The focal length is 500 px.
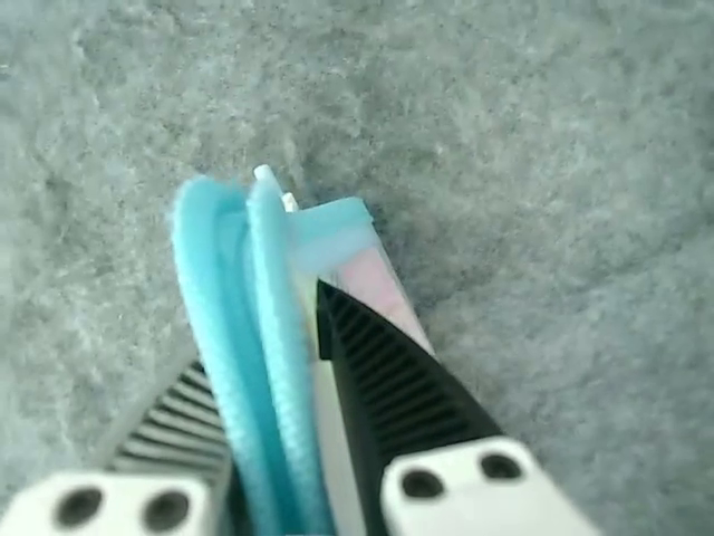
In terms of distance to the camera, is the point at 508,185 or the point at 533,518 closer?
the point at 533,518

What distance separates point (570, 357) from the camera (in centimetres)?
17.5

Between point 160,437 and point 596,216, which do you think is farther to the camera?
point 596,216

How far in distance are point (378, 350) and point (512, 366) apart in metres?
0.09

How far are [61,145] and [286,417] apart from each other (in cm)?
13.2

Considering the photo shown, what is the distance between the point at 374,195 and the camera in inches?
6.71

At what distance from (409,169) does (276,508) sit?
0.12m

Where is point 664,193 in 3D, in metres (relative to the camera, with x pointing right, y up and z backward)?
(0.106, 0.028, -0.173)

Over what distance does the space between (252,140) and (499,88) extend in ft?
0.28

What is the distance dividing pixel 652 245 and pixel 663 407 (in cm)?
5.7

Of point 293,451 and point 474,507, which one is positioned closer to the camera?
point 474,507

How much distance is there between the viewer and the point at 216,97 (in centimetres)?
16.8

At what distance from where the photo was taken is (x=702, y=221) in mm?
173

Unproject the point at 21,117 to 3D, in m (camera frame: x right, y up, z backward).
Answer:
(-0.110, 0.052, -0.167)

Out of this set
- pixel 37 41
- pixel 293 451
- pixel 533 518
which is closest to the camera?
pixel 533 518

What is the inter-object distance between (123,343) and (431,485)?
0.424 feet

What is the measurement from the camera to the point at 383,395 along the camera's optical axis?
0.10 meters

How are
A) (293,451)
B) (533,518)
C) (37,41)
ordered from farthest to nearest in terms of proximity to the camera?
1. (37,41)
2. (293,451)
3. (533,518)

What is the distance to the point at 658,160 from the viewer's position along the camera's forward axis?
17.2 centimetres

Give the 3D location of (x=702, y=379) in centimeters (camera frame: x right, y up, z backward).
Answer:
(12.2, -3.6, -17.6)

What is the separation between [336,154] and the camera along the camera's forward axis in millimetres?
169

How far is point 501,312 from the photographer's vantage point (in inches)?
6.82

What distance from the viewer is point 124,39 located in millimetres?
167
